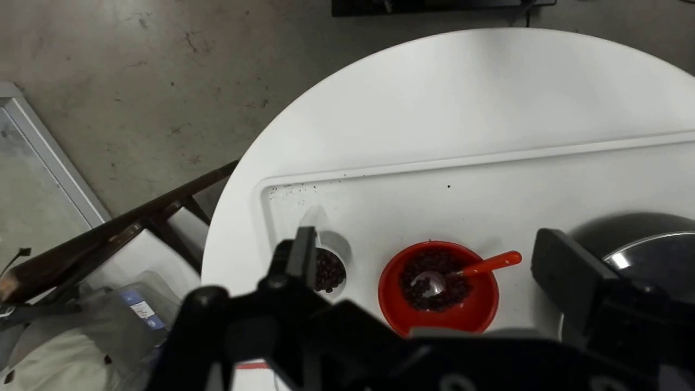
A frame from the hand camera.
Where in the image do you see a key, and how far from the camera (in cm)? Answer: This photo doesn't show any key.
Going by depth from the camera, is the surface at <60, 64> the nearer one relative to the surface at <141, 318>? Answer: No.
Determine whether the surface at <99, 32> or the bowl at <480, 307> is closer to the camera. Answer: Depth-wise, of the surface at <99, 32> and the bowl at <480, 307>, the nearer is the bowl at <480, 307>.
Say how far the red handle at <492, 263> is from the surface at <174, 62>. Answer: A straight line from the red handle at <492, 263> to the surface at <174, 62> would be 130 cm long.
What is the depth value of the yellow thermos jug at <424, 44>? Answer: The camera can't see the yellow thermos jug from here.
